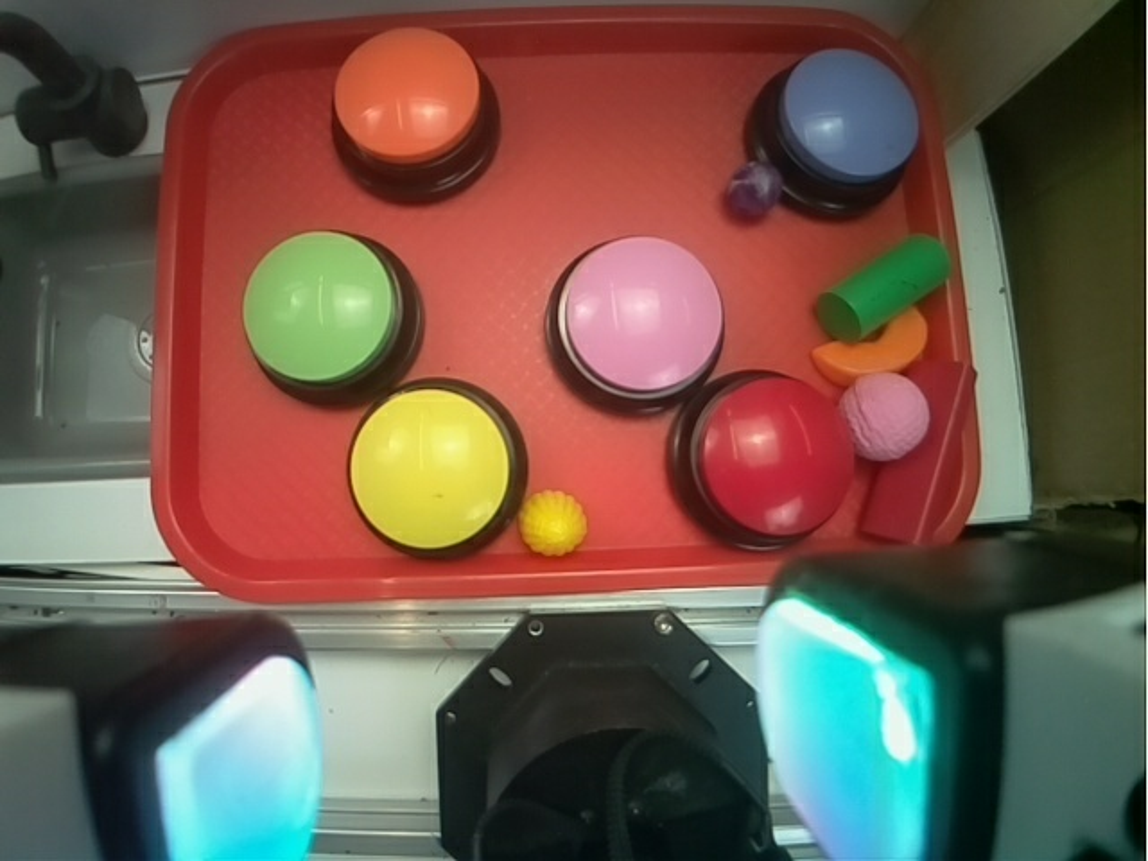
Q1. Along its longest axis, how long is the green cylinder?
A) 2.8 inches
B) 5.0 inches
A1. A

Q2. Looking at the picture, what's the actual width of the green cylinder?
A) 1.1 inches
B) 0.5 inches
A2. A

